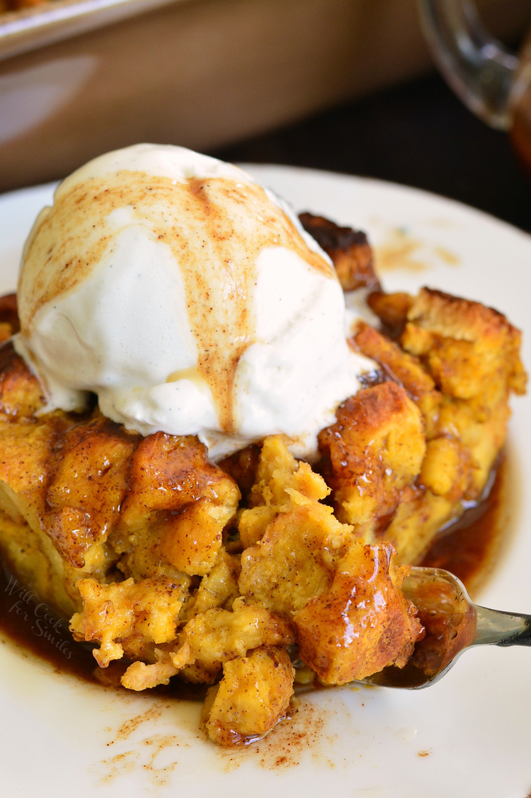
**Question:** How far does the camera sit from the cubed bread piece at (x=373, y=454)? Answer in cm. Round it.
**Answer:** 19 cm.

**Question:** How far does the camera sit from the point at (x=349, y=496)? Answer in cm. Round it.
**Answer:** 19 cm.

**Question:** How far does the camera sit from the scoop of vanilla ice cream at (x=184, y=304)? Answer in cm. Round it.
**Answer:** 18 cm.

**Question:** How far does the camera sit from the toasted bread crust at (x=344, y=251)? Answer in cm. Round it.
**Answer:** 23 cm.

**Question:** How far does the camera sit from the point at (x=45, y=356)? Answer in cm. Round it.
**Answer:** 19 cm.

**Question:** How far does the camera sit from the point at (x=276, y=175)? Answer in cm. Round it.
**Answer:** 28 cm.

